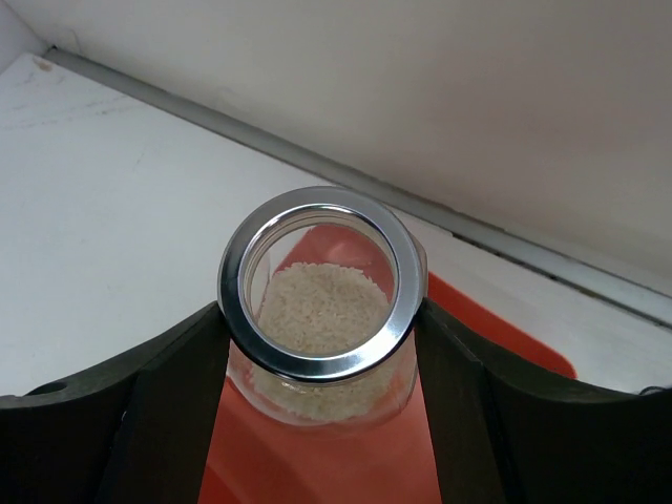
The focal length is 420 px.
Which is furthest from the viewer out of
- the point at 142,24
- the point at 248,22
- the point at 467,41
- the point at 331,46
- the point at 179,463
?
the point at 142,24

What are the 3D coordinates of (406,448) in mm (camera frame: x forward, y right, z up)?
(270, 45, -127)

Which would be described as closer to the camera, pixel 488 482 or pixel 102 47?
pixel 488 482

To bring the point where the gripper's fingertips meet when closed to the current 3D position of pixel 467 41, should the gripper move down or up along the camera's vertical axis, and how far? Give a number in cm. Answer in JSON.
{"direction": "up", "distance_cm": 12.6}

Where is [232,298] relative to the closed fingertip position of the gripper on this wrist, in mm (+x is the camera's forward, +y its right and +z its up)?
(-19, -28, 6)

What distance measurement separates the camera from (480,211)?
32.8 cm

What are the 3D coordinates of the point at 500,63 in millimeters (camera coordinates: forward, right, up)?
(207, 82, 96)

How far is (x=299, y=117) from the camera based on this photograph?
0.357m

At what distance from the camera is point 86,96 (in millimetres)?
485

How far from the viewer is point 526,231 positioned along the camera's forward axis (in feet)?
1.035

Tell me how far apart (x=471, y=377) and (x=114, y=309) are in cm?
35.5

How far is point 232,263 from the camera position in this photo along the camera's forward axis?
0.133m

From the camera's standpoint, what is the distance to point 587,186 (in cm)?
24.4

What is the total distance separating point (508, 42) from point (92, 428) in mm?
219

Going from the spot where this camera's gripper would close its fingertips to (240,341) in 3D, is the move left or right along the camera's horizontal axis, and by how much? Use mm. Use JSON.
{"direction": "left", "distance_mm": 24}

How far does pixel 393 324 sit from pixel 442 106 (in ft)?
0.584

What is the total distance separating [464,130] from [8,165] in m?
0.493

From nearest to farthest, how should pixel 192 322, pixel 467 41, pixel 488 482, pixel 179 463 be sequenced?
pixel 488 482 → pixel 179 463 → pixel 192 322 → pixel 467 41

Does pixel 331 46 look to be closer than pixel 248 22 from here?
Yes

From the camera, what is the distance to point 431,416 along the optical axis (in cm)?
11.8

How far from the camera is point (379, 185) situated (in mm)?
368

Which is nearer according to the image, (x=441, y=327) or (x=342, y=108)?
(x=441, y=327)

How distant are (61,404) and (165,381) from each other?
0.101 ft

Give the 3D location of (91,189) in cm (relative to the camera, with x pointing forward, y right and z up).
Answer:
(42.1, -25.2, 6.7)

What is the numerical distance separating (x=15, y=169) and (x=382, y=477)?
1.616 feet

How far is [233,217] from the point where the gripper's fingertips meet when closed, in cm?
24.7

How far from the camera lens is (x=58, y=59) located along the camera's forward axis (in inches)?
21.12
